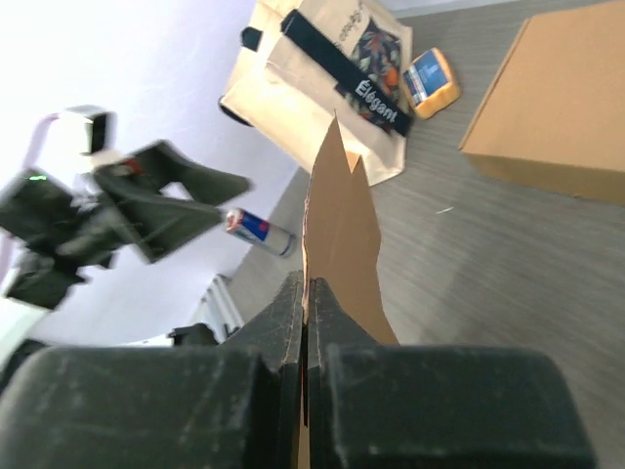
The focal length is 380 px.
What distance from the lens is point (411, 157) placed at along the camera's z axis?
1.961 ft

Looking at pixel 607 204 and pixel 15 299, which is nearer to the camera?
pixel 607 204

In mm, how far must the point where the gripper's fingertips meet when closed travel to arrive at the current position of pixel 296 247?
592

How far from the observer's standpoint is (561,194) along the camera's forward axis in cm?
40.4

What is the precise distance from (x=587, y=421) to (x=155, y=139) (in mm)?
795

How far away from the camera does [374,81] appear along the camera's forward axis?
0.572 m

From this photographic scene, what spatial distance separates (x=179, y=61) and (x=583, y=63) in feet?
2.172

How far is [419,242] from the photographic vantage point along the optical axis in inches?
20.53

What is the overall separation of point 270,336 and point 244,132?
2.674 feet

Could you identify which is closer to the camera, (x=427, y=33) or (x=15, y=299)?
(x=15, y=299)

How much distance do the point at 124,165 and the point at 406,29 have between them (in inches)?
22.98

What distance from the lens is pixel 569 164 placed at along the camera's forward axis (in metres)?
0.346

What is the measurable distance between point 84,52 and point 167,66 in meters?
0.138

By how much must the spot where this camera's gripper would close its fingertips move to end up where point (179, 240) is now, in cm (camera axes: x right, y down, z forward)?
(-12.7, -1.2, 21.7)

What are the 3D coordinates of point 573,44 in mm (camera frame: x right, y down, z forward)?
(269, -196, 392)

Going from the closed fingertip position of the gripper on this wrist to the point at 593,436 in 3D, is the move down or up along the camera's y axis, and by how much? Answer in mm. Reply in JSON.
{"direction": "down", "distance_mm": 147}

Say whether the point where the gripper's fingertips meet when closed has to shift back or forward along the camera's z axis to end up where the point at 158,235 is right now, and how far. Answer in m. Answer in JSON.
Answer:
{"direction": "forward", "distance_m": 0.213}

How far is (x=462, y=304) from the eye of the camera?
440 mm

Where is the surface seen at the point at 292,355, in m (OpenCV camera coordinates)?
(-0.004, 0.023, 0.073)

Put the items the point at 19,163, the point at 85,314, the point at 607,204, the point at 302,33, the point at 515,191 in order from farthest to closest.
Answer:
1. the point at 85,314
2. the point at 19,163
3. the point at 302,33
4. the point at 515,191
5. the point at 607,204

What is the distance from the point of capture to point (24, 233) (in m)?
0.391

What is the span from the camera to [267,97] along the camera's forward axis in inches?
22.04

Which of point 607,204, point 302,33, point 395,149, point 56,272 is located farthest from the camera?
point 395,149

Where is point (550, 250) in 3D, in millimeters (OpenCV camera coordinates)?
(244, 17, 391)

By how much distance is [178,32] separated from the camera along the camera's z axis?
717 mm

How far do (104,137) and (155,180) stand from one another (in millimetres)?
66

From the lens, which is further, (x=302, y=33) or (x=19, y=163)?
(x=19, y=163)
